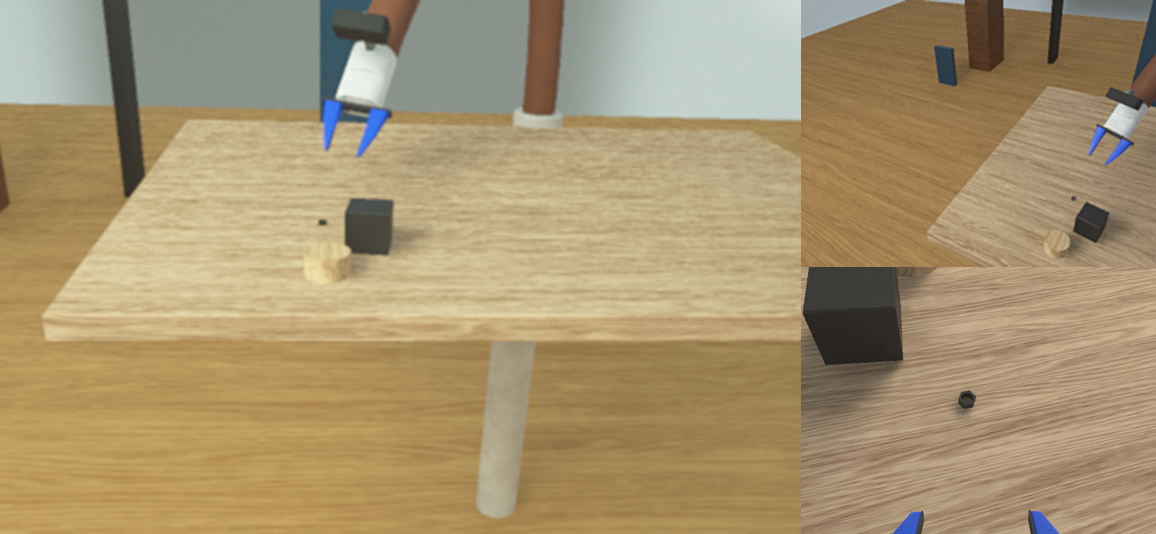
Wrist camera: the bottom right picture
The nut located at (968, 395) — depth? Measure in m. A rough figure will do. I'd say 0.23 metres.
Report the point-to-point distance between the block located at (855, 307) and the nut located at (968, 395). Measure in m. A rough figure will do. About 0.08 metres.
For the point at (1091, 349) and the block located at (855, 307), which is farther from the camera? I think the point at (1091, 349).
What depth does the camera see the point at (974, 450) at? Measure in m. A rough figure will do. It's 0.22 metres away.
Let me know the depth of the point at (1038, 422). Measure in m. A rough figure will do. It's 0.23 metres away.
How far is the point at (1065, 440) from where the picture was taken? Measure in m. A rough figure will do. I'd estimate 0.23 metres.
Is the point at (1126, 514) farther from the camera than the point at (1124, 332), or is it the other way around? My answer is the point at (1124, 332).
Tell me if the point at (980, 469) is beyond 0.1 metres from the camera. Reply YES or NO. YES
